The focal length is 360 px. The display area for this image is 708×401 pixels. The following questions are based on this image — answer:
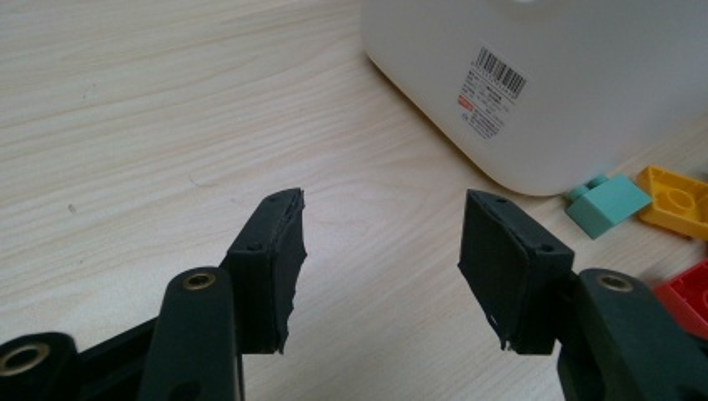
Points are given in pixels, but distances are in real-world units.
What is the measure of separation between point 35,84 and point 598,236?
0.315 meters

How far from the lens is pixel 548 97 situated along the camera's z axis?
0.449 feet

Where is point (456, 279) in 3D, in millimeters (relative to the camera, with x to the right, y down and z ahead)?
(45, 35, 158)

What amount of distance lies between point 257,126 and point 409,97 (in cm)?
8.8

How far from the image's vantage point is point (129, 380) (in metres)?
0.058

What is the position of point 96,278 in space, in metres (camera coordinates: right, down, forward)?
(-0.104, 0.031, 0.144)

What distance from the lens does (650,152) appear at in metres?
0.218

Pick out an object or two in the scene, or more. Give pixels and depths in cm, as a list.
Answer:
- yellow brick [677,199]: 18.8 cm
- wooden table [126,126]: 19.3 cm
- mint-green brick [608,203]: 17.2 cm
- white sticker [490,102]: 15.8 cm

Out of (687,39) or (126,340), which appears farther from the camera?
(687,39)

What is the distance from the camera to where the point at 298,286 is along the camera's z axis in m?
0.150

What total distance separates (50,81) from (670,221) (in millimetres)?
341

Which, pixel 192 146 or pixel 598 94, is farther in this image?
pixel 192 146

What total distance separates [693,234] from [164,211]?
0.252m

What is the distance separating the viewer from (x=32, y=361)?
5.1 centimetres

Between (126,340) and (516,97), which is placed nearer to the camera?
(126,340)

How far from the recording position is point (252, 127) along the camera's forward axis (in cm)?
20.0

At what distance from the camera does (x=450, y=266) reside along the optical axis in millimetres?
162

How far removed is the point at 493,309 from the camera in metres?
0.088
